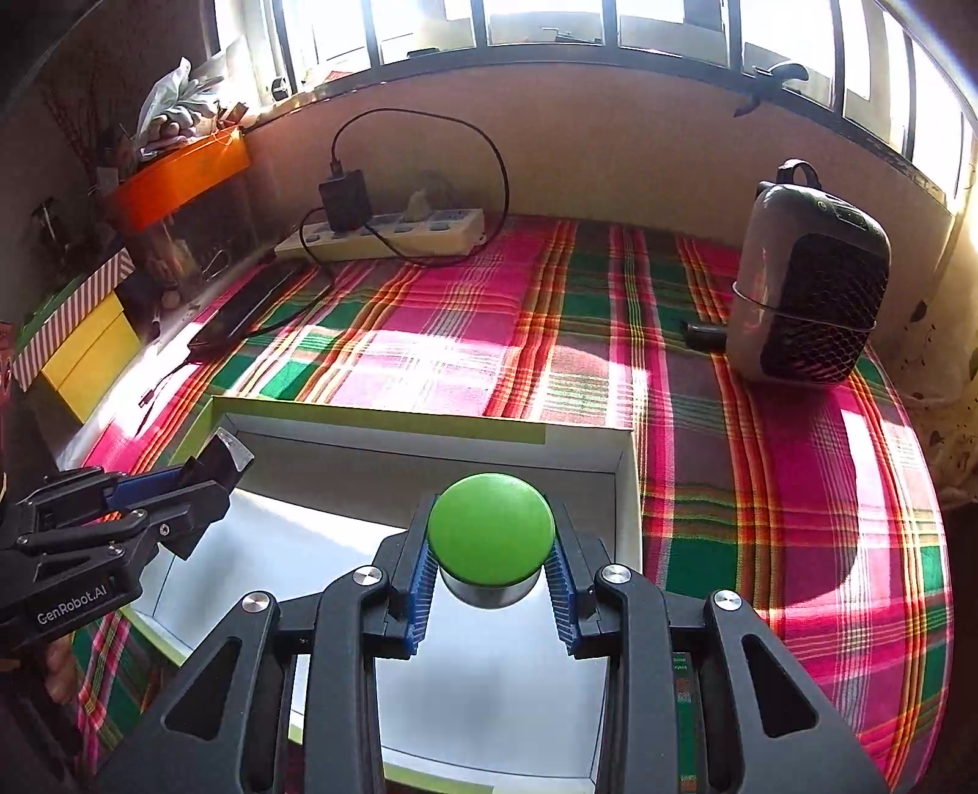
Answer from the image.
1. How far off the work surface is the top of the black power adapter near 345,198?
91 mm
